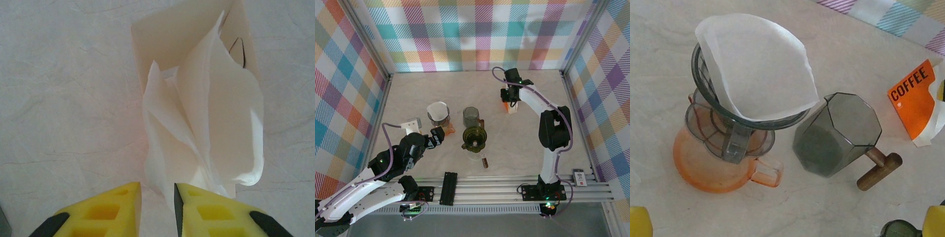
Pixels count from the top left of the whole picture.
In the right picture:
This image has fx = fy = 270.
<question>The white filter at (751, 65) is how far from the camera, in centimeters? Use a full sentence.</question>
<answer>Measured from the camera, the white filter at (751, 65) is 23.5 cm away.</answer>
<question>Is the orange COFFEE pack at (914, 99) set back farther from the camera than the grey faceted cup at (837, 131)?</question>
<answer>yes</answer>
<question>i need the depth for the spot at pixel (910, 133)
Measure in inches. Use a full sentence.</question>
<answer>The spot at pixel (910, 133) sits 20.8 in from the camera.</answer>
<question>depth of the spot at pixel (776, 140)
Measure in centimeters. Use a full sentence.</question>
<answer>The spot at pixel (776, 140) is at a depth of 39.8 cm.</answer>
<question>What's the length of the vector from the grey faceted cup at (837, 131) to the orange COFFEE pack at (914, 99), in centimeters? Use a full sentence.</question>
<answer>Between the grey faceted cup at (837, 131) and the orange COFFEE pack at (914, 99), the distance is 26.8 cm.</answer>
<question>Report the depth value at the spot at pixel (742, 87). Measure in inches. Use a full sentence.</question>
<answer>The spot at pixel (742, 87) has a depth from the camera of 9.1 in.</answer>
